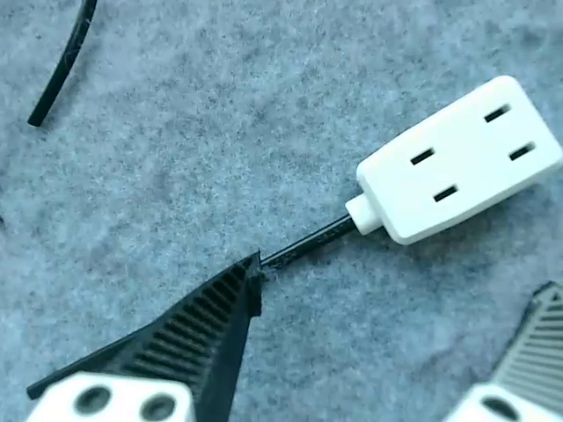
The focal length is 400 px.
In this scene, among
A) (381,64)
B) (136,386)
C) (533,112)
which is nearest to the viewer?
(136,386)

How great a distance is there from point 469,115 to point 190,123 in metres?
0.088

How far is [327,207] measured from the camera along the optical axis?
0.429 ft

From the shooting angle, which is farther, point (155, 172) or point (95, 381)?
point (155, 172)

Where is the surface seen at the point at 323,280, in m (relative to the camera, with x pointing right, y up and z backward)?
(0.014, -0.023, -0.130)

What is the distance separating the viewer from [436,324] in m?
0.124

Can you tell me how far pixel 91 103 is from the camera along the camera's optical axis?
146 mm

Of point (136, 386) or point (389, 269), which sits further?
point (389, 269)

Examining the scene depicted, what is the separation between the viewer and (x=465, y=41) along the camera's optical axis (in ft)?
0.417

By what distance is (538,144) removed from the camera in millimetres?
102

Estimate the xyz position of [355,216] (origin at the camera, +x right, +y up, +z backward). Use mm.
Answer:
(23, -2, -121)

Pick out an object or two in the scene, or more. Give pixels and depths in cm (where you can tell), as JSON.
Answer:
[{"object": "boxy white socket", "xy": [457, 171], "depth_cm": 10.6}, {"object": "cord", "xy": [308, 247]}]

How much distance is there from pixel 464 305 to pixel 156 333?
0.090 m

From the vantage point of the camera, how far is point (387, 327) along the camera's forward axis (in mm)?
126

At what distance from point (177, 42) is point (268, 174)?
0.190 feet

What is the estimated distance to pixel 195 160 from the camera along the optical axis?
0.139m

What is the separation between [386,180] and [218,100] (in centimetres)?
6.5

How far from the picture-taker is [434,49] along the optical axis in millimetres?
128
